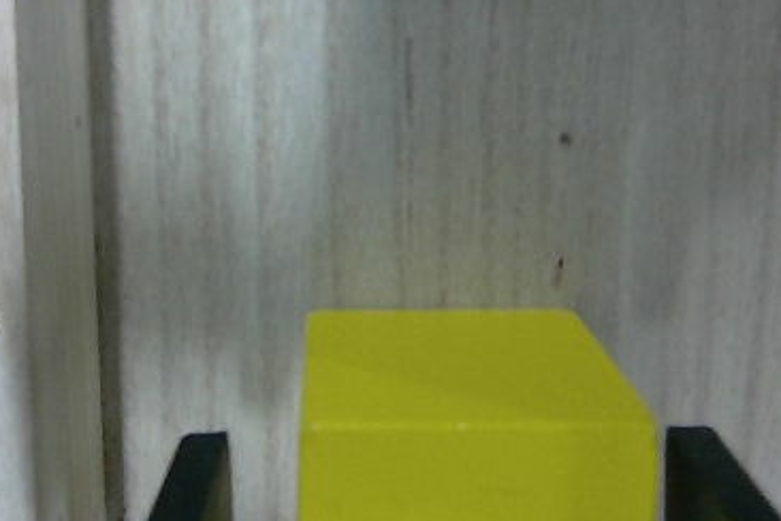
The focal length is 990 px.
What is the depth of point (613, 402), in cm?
14.2
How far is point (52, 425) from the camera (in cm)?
15.0
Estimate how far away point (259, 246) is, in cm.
17.9
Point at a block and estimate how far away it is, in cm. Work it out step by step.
Pixel: (479, 445)
Edges: (301, 468), (656, 468)
Span in pixels = 656 − 301 = 355 px
True span ≈ 4.8 cm
Depth = focal length × true span / span in pixels = 990 × 4.8 / 355 = 13.4 cm
